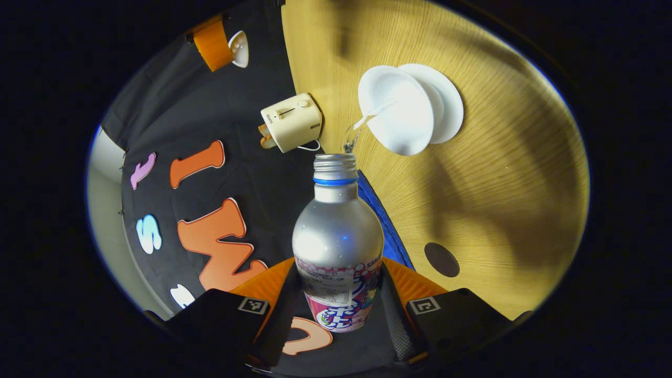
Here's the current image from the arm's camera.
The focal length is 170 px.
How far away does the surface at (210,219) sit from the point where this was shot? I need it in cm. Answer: roughly 43.5cm
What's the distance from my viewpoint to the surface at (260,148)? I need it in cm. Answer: roughly 54.9cm
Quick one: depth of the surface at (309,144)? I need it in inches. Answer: roughly 24.1in
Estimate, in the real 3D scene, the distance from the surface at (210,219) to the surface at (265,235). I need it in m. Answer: roughly 0.209m
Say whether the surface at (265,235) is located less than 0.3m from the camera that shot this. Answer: no
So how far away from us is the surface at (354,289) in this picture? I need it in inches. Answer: roughly 3.5in
